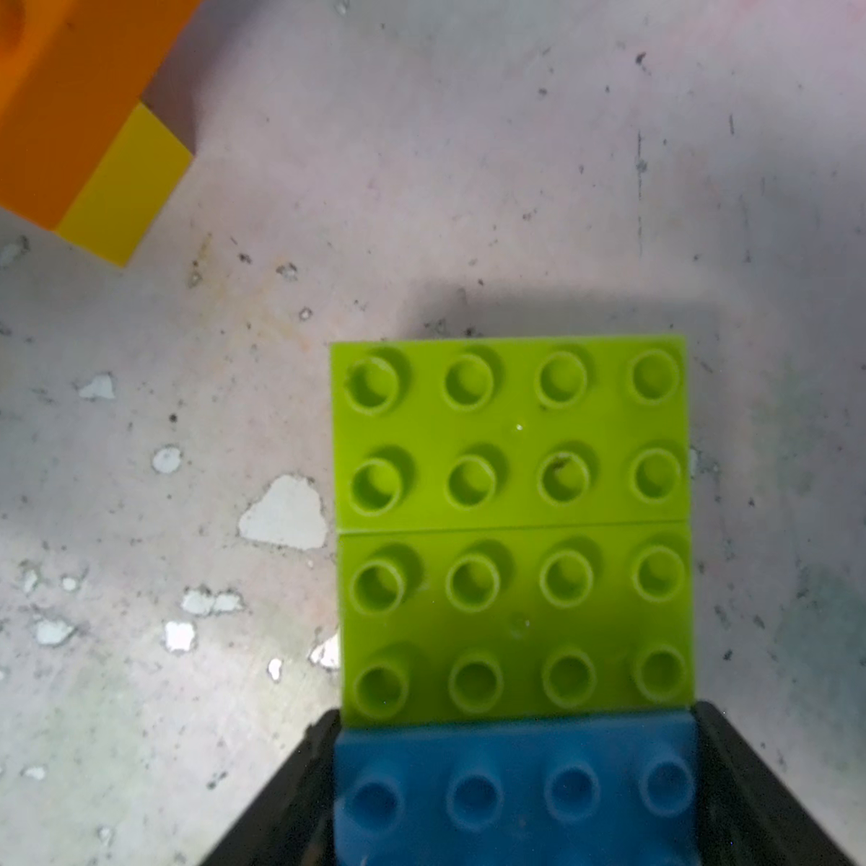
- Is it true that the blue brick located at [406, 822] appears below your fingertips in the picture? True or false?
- True
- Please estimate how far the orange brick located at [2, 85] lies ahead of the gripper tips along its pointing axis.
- ~2.4 cm
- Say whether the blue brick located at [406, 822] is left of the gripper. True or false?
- True
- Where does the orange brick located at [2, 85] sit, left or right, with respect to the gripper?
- Left
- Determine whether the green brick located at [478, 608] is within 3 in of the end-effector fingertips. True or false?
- True
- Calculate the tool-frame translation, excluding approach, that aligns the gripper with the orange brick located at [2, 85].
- 7.6 cm to the left, 10.0 cm up
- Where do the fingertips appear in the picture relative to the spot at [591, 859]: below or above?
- Above
